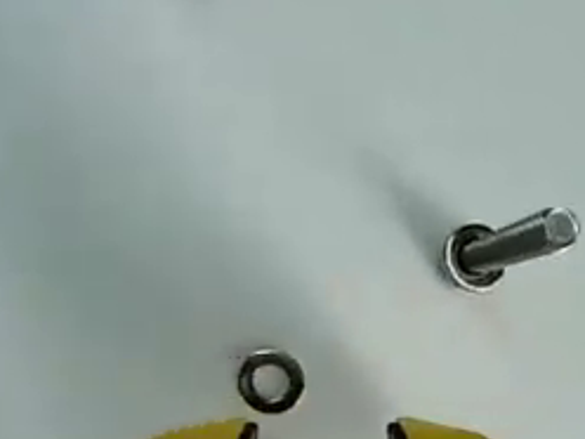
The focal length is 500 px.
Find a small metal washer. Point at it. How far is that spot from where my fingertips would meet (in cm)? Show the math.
Where the fingertips would meet: pixel (333, 406), depth ≈ 12.8 cm
Small metal washer: pixel (265, 359), depth ≈ 14.9 cm
Ahead = object depth - fingertip depth = 14.9 - 12.8 = 2.1 cm
Right of the fingertips ≈ -2.0 cm
Down from the fingertips ≈ -0.7 cm
Straight-line distance = sqrt(ahead^2 + right^2 + down^2) = sqrt(2.1^2 + (-2.0)^2 + (-0.7)^2) = 3.0 cm
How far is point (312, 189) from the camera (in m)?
0.162
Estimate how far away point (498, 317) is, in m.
0.155
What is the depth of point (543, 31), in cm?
17.9
